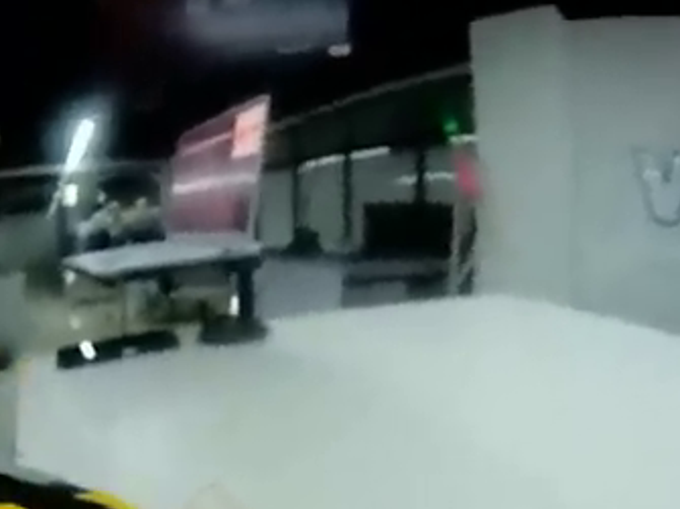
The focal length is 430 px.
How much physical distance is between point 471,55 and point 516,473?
323.7cm

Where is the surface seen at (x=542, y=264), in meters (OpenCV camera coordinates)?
(1.304, 0.000, 2.574)

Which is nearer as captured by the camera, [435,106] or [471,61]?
[471,61]

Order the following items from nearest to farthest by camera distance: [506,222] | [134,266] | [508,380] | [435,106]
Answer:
[508,380] → [134,266] → [506,222] → [435,106]

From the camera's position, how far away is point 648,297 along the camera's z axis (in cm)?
215.1

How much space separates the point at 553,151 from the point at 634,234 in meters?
0.72

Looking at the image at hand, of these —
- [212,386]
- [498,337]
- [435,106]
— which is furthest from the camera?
[435,106]

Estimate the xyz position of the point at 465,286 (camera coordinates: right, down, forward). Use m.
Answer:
(0.881, 0.196, 2.940)

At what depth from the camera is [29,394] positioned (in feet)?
1.18

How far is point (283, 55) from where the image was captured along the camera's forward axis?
2.097 feet

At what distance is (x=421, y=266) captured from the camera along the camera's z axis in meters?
2.76

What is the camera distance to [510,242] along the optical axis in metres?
2.74

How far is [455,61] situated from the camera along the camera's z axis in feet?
11.55

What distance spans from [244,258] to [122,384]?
0.29 metres

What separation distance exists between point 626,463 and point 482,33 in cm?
326.1

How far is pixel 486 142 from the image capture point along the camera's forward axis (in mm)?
2859

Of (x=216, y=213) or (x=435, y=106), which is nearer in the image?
(x=216, y=213)

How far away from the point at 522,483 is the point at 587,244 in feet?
8.76

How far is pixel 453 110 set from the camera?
11.638 feet

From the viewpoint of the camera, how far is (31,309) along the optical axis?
292.7 centimetres

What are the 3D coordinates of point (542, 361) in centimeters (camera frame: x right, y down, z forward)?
(28.8, 13.3, 54.4)

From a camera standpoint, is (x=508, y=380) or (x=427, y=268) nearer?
(x=508, y=380)

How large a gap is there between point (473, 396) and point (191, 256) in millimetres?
420
